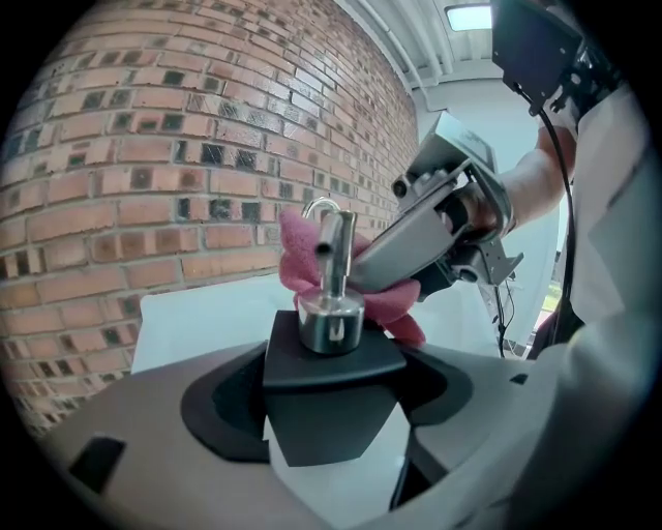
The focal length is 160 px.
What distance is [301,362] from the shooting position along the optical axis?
0.233 feet

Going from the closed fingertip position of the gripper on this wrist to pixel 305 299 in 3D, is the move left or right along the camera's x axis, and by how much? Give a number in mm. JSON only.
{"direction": "left", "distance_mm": 22}

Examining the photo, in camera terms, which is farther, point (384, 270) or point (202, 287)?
point (202, 287)

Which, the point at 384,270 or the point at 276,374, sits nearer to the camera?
the point at 276,374

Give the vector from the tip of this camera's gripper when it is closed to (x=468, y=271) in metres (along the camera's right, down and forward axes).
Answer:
(0.112, -0.045, 0.001)

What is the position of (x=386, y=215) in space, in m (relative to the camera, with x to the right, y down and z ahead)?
(0.345, -0.293, 0.931)

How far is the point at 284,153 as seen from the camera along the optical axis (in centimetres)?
37.8

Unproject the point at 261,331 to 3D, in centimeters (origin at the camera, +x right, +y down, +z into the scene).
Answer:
(-13.3, 13.2, 26.8)

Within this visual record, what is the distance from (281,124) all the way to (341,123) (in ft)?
0.985

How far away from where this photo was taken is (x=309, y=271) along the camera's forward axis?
0.096 meters

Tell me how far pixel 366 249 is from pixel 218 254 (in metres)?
0.352

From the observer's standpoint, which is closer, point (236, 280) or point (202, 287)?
point (202, 287)

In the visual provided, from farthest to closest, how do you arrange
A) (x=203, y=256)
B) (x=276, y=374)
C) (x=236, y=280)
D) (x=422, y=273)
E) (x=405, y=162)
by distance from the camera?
(x=405, y=162) > (x=236, y=280) > (x=203, y=256) > (x=422, y=273) > (x=276, y=374)

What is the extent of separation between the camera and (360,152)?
0.631 metres

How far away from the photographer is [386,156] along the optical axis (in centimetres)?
82.5

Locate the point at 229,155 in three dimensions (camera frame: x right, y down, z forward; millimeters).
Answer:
(-234, -244, 278)

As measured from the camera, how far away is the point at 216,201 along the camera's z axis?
286mm

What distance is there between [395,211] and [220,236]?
1.061 meters

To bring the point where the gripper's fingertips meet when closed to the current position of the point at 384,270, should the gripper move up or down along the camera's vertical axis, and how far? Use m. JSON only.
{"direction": "up", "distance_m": 0.048}

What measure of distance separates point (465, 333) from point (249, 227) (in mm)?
569

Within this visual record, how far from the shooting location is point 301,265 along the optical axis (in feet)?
0.318

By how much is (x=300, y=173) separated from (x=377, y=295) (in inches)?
18.10

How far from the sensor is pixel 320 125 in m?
0.439

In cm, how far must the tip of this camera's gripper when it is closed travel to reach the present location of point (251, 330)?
23.4

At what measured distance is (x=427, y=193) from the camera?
0.379 feet

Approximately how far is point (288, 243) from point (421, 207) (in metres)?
0.089

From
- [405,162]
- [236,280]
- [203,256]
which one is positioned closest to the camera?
[203,256]
